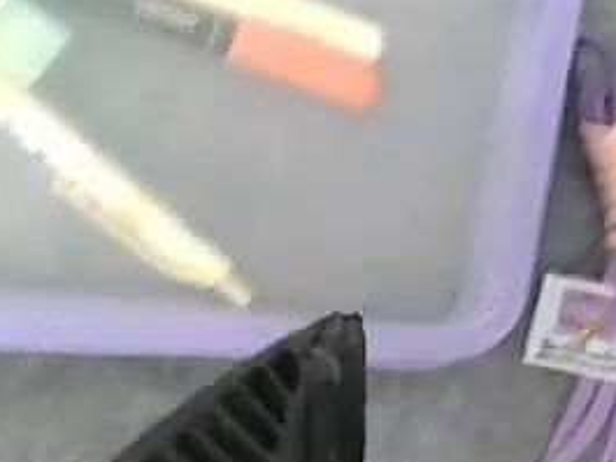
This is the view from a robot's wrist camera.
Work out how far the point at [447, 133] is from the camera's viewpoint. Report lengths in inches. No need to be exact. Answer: 12
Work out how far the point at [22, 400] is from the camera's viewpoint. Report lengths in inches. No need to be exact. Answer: 11
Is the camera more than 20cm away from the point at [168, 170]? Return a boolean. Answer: true
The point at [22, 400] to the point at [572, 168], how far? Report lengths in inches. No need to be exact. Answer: 7
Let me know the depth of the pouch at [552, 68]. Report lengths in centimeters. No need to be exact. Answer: 31
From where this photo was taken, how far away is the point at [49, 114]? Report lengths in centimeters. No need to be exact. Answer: 29
